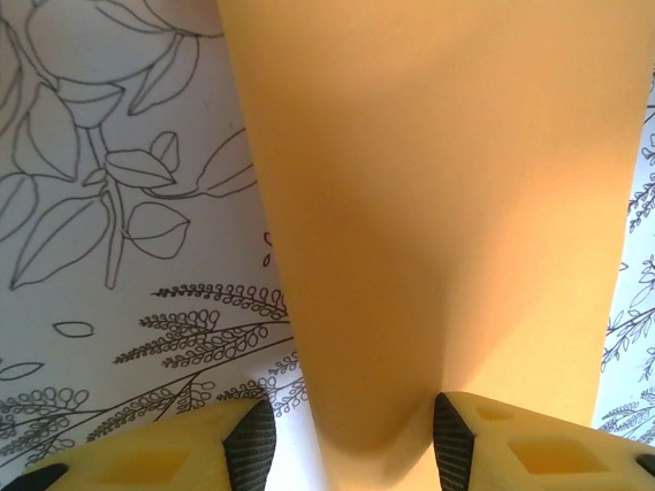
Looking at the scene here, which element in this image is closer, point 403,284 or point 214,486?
point 214,486

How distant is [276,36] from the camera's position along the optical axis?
0.064 meters

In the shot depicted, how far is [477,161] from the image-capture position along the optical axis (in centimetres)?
8.5

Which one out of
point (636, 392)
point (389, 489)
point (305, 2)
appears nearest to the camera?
point (305, 2)

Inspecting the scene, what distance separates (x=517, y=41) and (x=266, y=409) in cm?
8.5

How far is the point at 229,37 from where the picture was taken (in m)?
0.064

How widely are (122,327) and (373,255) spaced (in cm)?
4.4

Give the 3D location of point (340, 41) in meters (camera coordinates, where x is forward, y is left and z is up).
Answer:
(0.067, -0.002, 0.031)

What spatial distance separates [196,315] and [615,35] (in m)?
0.098

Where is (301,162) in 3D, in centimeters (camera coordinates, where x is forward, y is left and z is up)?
(7.3, 0.4, 1.3)

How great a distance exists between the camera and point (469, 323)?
9.9 centimetres

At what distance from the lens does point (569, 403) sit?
132mm

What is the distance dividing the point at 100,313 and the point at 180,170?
0.026m

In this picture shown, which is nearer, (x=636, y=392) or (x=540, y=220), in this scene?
(x=540, y=220)

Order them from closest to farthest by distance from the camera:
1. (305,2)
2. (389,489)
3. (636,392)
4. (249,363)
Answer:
(305,2) → (249,363) → (389,489) → (636,392)

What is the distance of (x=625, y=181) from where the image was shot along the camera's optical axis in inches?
4.19

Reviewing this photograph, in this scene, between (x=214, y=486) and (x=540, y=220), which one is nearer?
(x=214, y=486)

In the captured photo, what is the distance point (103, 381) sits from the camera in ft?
0.251

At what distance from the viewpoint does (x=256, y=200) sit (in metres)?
0.075

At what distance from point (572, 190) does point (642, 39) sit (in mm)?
34

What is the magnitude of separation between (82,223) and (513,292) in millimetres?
88

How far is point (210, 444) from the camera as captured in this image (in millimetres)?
69

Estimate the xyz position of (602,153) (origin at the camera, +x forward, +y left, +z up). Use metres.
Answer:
(0.099, -0.063, 0.021)
